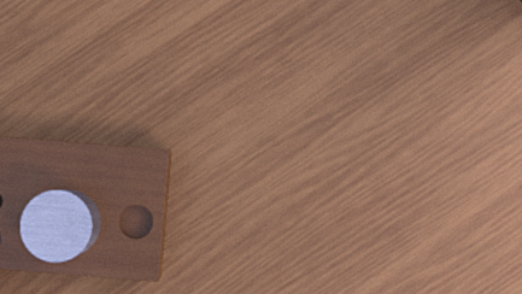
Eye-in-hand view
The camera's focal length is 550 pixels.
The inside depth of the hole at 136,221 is 0.006 m.
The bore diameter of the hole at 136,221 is 0.020 m.
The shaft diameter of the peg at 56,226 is 0.038 m.
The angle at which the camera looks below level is 83°.
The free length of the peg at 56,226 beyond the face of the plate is 0.024 m.
